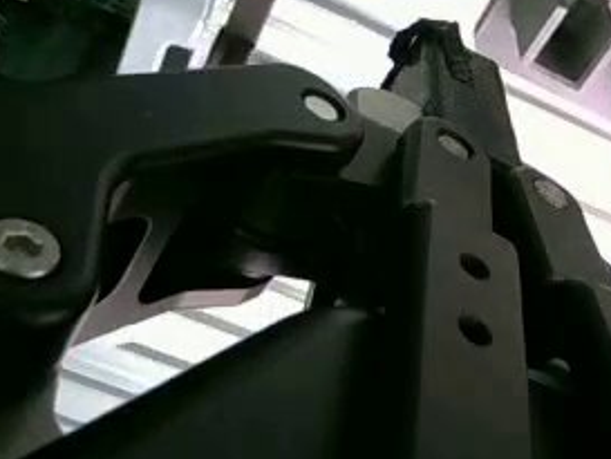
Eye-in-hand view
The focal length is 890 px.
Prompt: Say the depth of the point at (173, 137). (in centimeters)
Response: 9.9 centimeters, roughly.

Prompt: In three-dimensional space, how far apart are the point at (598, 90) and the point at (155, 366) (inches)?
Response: Around 11.1 inches.

